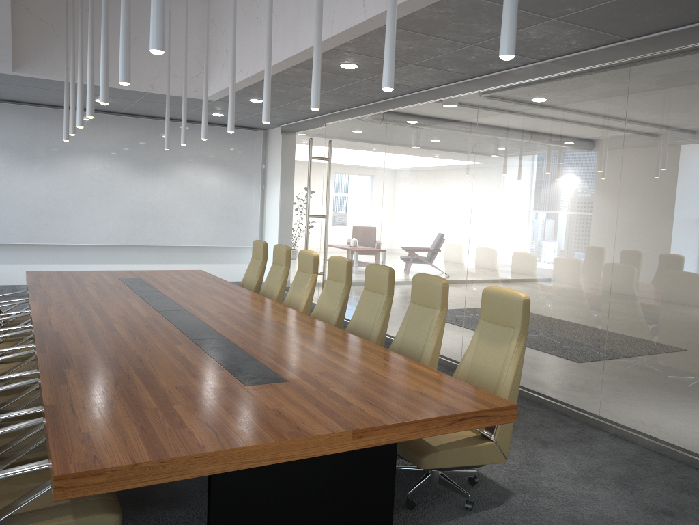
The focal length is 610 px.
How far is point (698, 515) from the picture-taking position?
403 cm

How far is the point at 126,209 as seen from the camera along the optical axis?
38.5ft

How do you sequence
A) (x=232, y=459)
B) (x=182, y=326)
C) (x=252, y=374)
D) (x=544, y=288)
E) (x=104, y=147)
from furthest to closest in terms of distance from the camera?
(x=104, y=147), (x=544, y=288), (x=182, y=326), (x=252, y=374), (x=232, y=459)

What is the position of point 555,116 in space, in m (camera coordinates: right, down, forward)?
(2.06, -1.46, 6.06)

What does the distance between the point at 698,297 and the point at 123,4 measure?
15.4 feet

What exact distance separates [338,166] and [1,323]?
553 centimetres

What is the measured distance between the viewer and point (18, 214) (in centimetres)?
1087

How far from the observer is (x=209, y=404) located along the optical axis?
309cm

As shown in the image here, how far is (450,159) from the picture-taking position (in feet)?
24.7

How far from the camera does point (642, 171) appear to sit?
5222 millimetres

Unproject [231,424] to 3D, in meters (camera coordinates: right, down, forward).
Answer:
(-0.55, 0.75, 2.83)

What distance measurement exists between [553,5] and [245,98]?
226 inches

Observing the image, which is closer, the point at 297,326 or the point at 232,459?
the point at 232,459

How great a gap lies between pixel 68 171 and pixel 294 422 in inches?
392

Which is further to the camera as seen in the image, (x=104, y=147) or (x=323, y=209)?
(x=104, y=147)

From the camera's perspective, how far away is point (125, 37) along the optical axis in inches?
148

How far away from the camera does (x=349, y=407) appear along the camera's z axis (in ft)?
10.3

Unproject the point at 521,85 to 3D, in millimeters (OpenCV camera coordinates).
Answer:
(1837, -1888, 6477)

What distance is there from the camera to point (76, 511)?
2.83 metres

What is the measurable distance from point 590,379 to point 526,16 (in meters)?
3.29

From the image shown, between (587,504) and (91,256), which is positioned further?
(91,256)

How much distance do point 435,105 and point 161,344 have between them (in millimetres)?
4994

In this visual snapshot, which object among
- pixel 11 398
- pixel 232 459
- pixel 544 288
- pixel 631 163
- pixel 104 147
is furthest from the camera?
pixel 104 147
